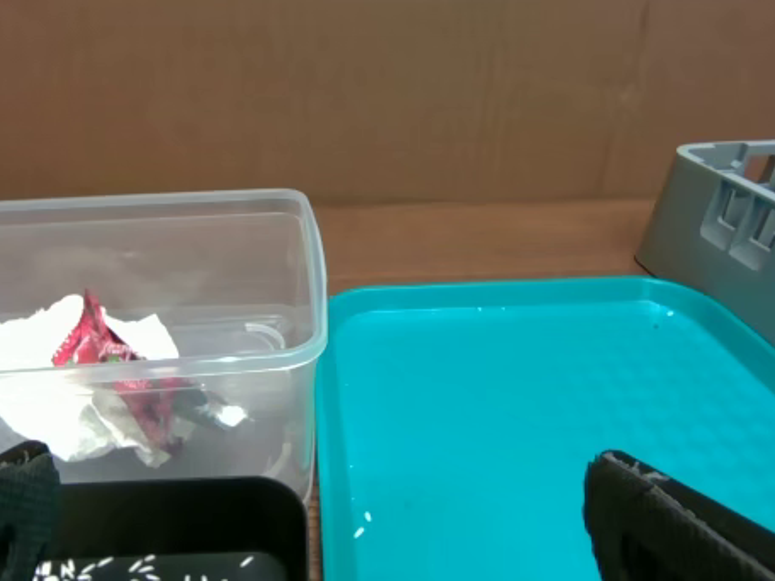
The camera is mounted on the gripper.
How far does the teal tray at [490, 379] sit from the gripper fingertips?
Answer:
28.3 cm in a straight line.
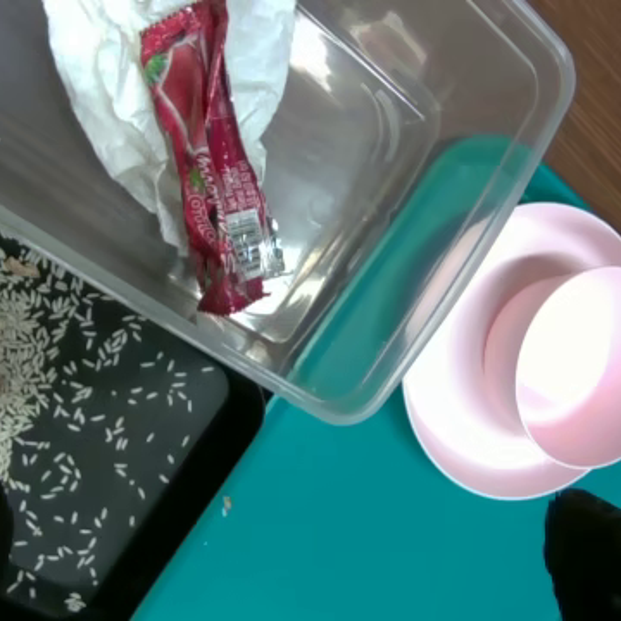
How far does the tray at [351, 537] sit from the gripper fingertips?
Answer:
27.7 cm in a straight line.
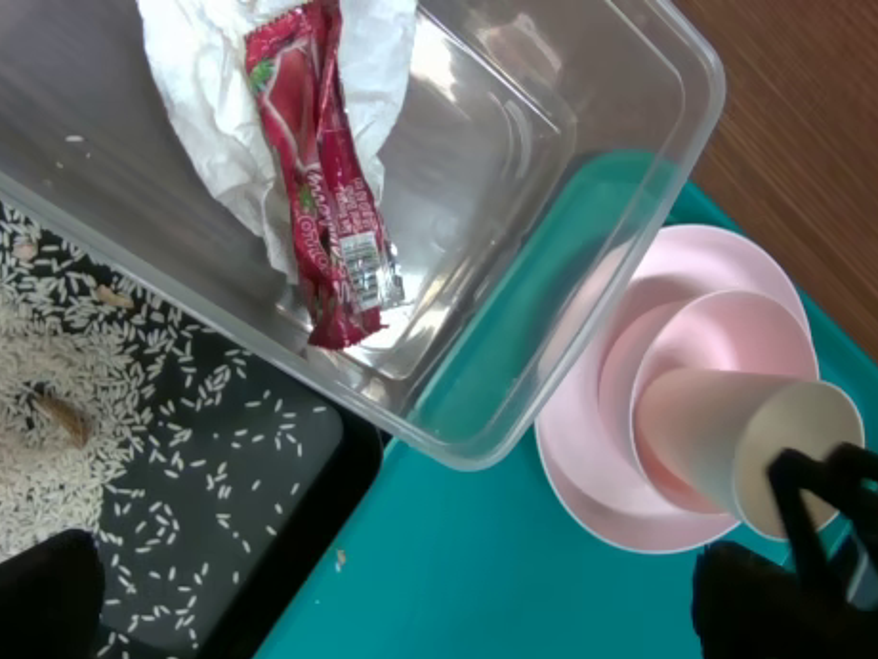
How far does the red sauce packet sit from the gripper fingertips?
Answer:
19.7 cm in a straight line.
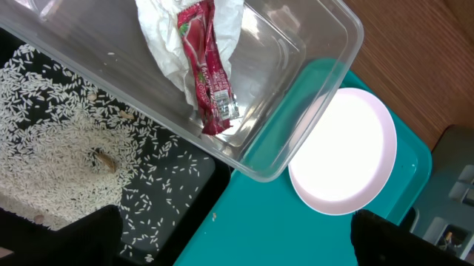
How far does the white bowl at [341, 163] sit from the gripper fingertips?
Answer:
31.6 cm in a straight line.
